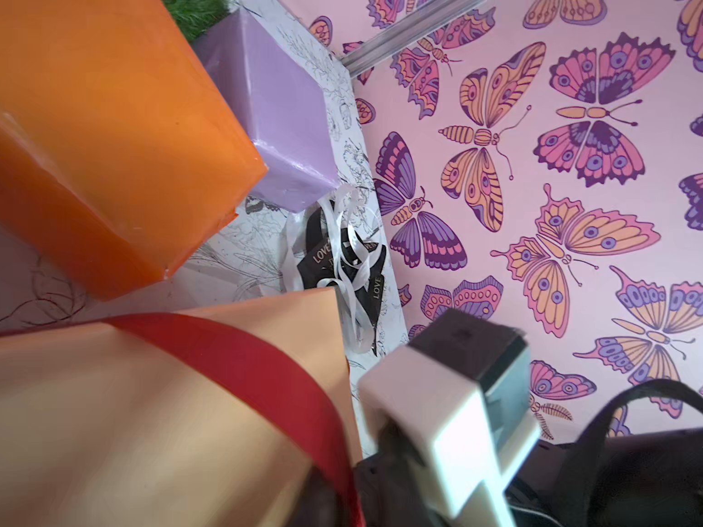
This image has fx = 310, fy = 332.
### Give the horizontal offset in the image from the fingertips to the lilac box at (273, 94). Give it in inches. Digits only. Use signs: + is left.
3.4

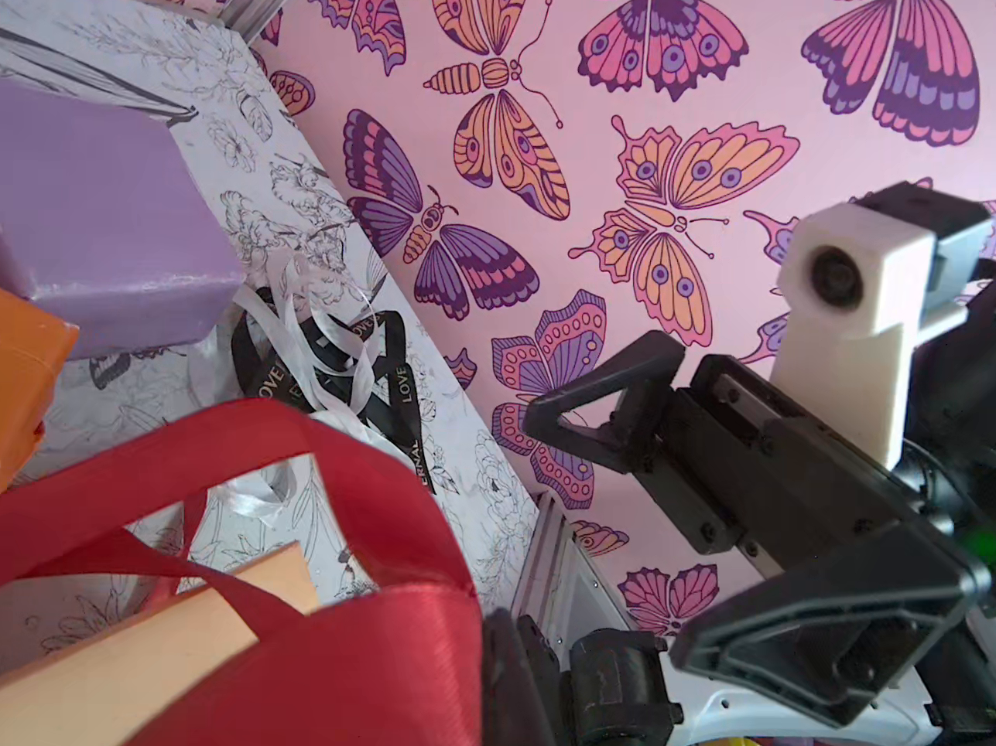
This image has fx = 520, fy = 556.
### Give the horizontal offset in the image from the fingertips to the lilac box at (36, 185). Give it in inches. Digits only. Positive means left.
9.1

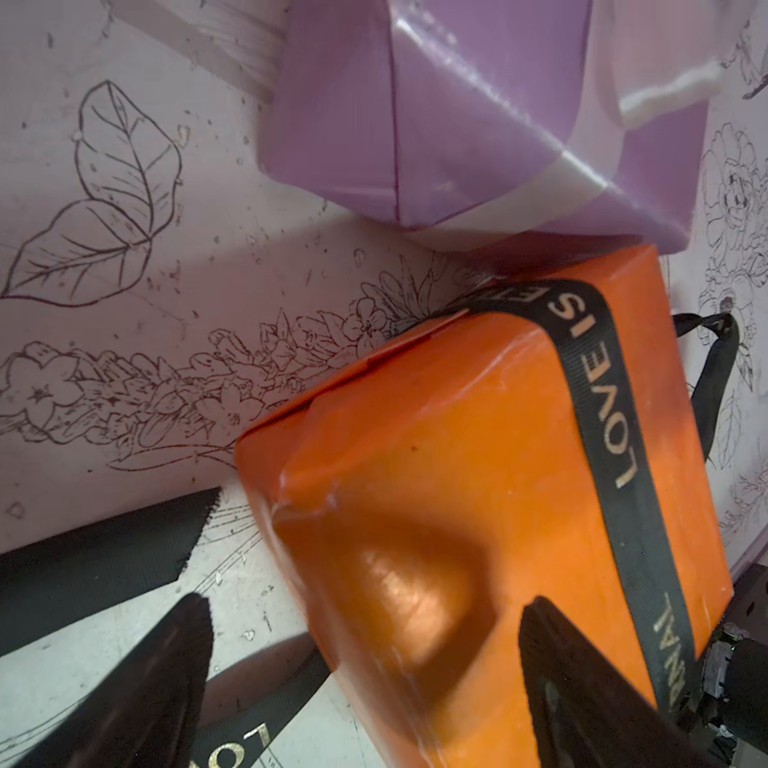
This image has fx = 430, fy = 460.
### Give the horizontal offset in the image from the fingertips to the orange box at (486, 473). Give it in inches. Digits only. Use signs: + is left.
-1.1

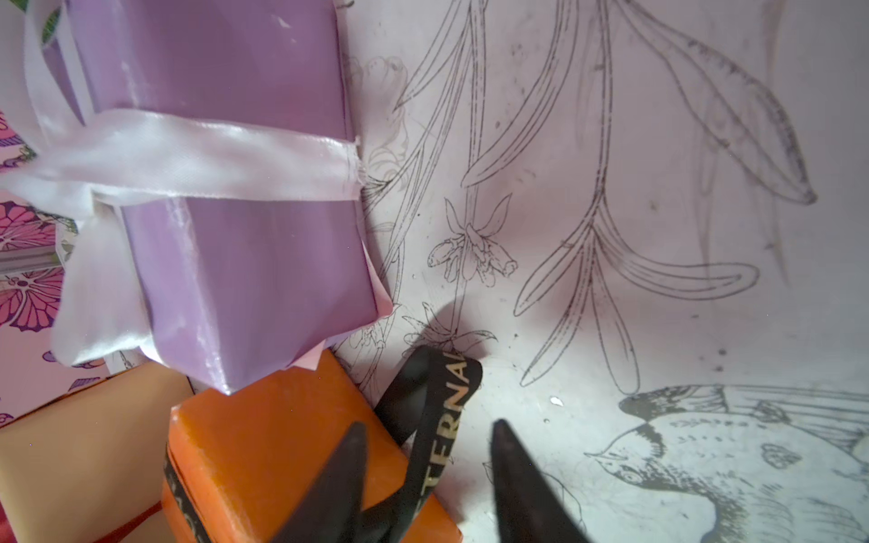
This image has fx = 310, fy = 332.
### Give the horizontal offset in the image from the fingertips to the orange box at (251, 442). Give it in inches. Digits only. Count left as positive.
3.2

